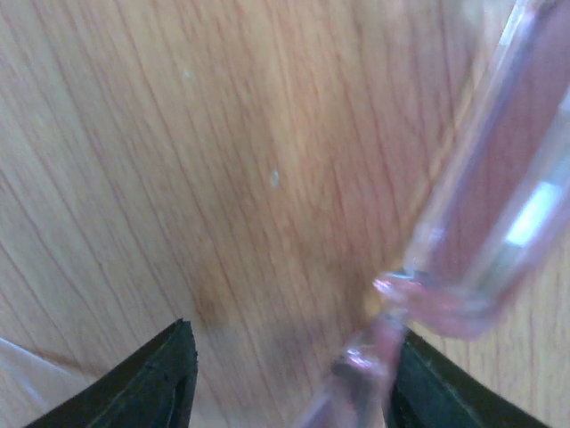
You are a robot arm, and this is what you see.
what depth is pixel (444, 305) at

About 3.6 inches.

Find the distance between pixel (466, 46) and the camera.

2.7 inches from the camera.

how far between pixel (375, 89) and pixel (103, 82)

Straight line: 2.4 inches.

Determine whether pixel (532, 262) is positioned at a distance of less than 2 inches from the camera.

No.

Quick check: how far is pixel (249, 120) from pixel (532, 262)?

About 3.0 inches, straight-line.

